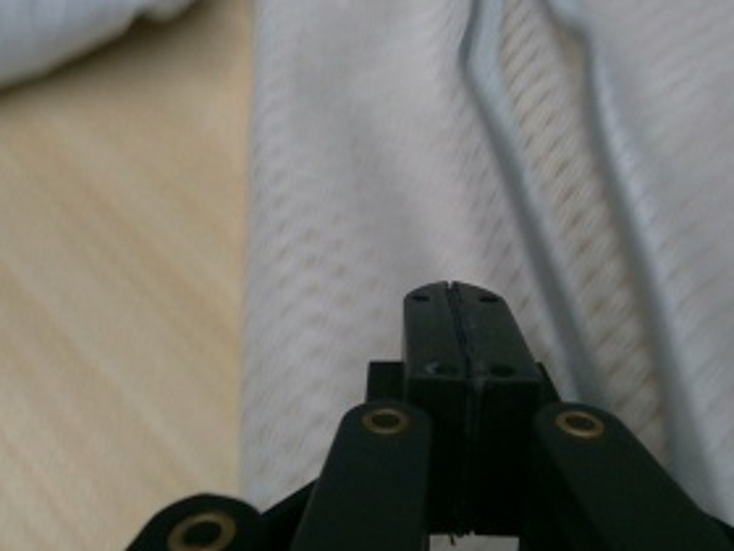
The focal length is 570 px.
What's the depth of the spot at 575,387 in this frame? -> 10.9 cm
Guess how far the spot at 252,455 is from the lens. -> 11.7 cm
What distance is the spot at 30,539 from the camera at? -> 11.3 cm
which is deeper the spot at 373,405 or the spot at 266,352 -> the spot at 266,352
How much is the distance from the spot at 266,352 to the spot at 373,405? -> 5.7 cm
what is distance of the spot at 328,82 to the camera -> 15.5 cm
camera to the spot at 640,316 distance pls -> 12.6 cm
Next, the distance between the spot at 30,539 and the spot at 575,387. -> 11.1 cm
